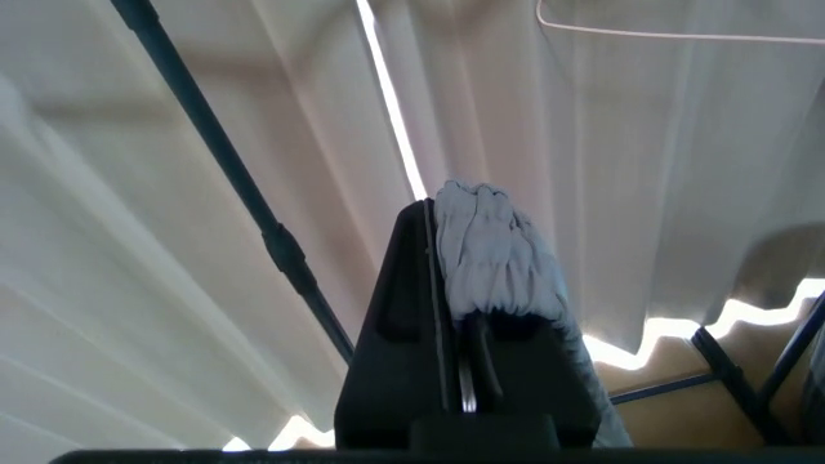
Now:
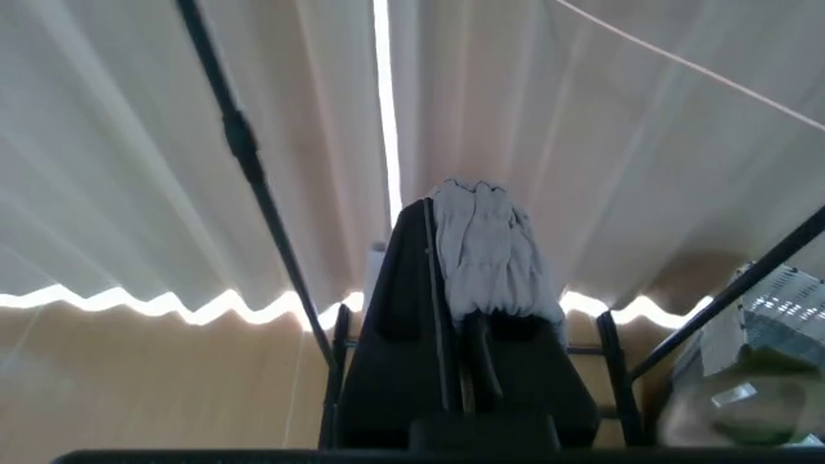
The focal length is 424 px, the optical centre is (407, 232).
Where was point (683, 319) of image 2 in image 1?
[788, 310]
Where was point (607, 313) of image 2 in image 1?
[702, 331]
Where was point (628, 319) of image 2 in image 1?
[726, 329]
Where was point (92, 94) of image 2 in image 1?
[127, 250]
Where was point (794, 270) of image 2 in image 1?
out of view
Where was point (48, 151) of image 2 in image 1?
[93, 318]
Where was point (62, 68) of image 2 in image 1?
[97, 233]
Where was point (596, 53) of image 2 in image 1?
[604, 65]
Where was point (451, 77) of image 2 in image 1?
[468, 131]
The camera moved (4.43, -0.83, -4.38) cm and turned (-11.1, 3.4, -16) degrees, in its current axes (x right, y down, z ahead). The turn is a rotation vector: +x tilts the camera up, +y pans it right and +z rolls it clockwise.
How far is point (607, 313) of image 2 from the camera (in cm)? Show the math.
Same point in image 1: (702, 331)
Lens distortion: small
Corrected for the turn = (702, 331) rotated by (11.1, -3.4, 16) degrees = (631, 314)
Disparity in x = 631 - 607 = 24 px
Pixels from centre = 631 - 407 = 224 px
Depth = (focal length · move right - pixels from centre · move ahead) / disparity = (424 · 4.43 - 224 · (-4.38)) / 24 = (1878.32 - (-981.12)) / 24 = 2859.44 / 24 = 119.1 cm
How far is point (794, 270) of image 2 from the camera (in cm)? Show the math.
Same point in image 1: out of view, so can't triangulate
Depth ≈ 77.5 cm
